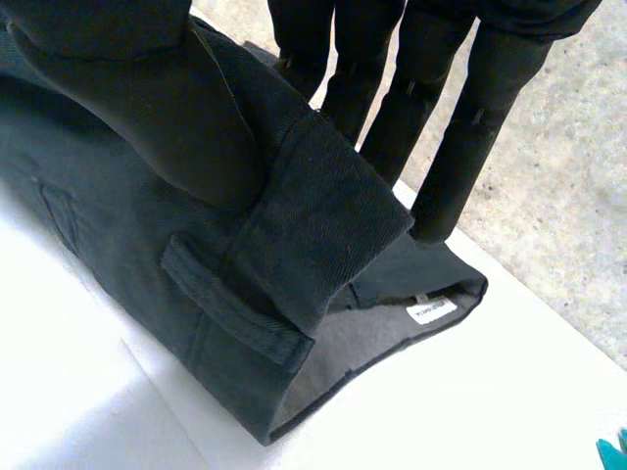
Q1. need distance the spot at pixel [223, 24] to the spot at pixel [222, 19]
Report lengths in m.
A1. ~0.01 m

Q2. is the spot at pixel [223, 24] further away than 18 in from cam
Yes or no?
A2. Yes

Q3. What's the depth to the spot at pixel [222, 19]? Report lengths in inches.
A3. That's 28 in.

